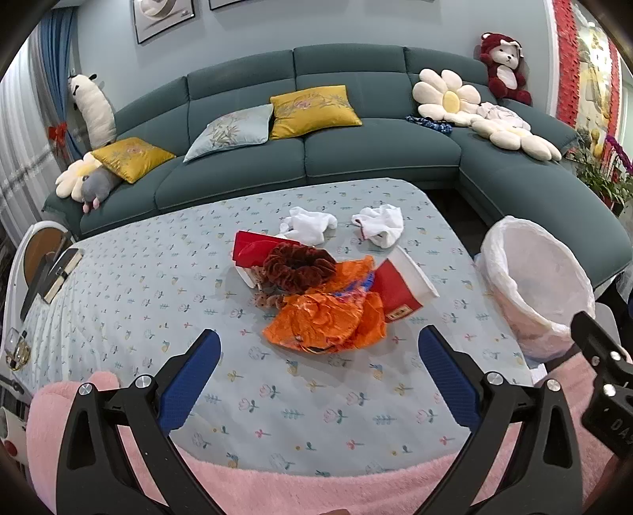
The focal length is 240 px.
What is the depth value of the surface at (378, 370)? Tell me briefly.
Answer:
Approximately 24.6 cm.
Which has the larger distance to the camera, the surface at (188, 67) or the surface at (452, 385)? Tell me briefly.
Answer:
The surface at (188, 67), it's more distant.
Roughly how far is the surface at (220, 365) from the surface at (143, 292) in the actual scene? Tell me briefly.
Answer:
It's about 24.1 cm.
